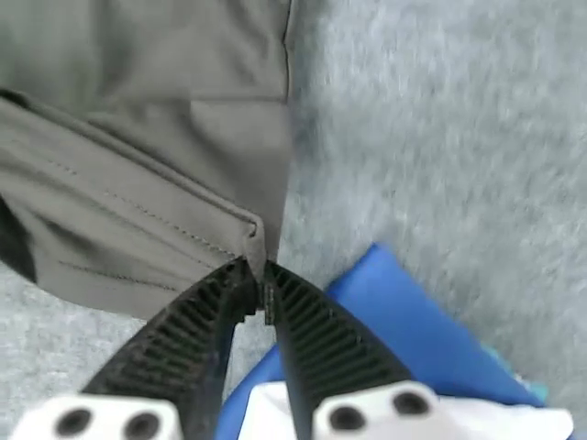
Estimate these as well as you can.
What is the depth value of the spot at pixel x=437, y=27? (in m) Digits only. 0.183
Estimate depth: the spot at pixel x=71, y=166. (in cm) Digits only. 17.6
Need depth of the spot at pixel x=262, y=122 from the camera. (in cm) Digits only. 18.1
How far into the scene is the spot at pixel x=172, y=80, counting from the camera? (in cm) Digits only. 17.9
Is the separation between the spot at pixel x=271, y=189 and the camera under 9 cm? No.
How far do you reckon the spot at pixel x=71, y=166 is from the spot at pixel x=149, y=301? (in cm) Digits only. 6.8
